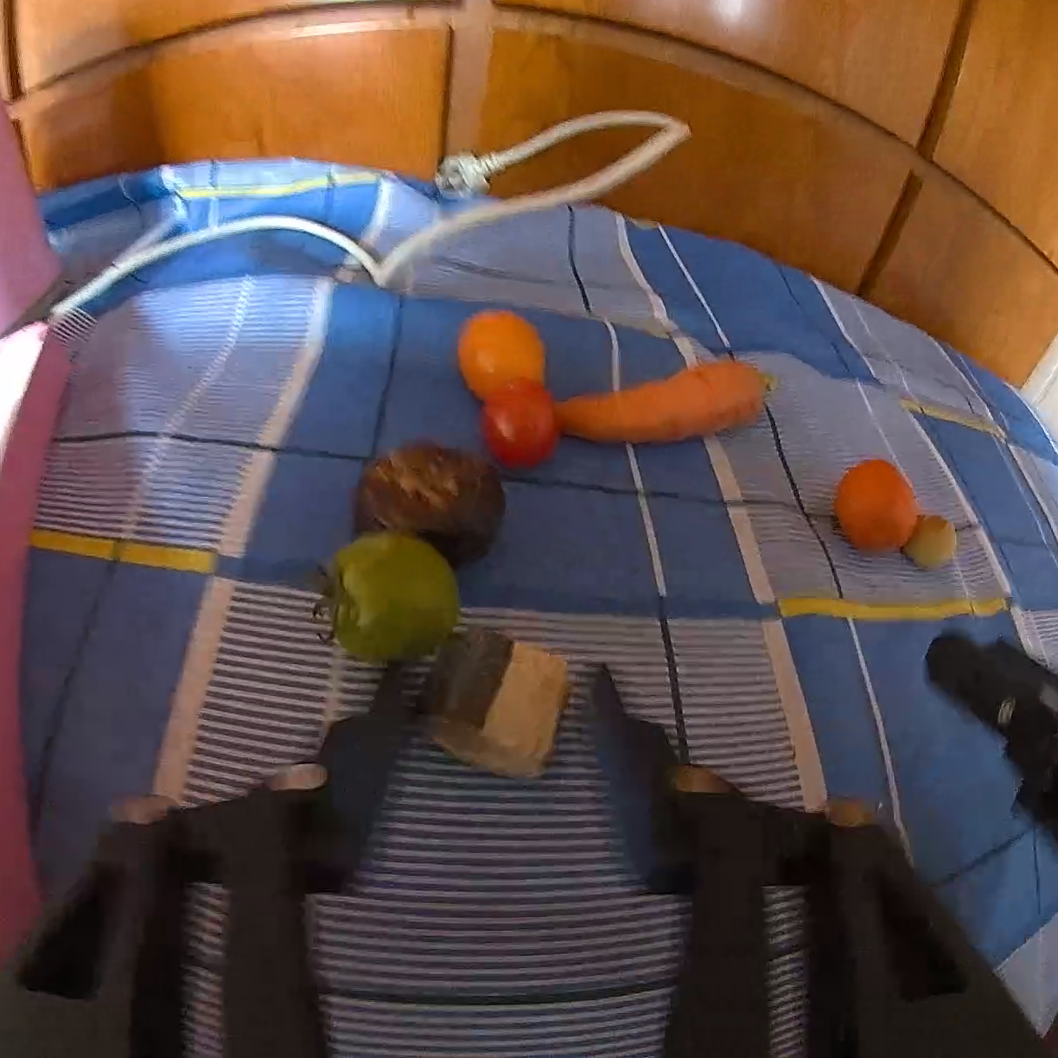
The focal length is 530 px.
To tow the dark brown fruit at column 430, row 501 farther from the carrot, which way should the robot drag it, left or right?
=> left
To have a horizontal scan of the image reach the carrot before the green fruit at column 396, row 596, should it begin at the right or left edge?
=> right
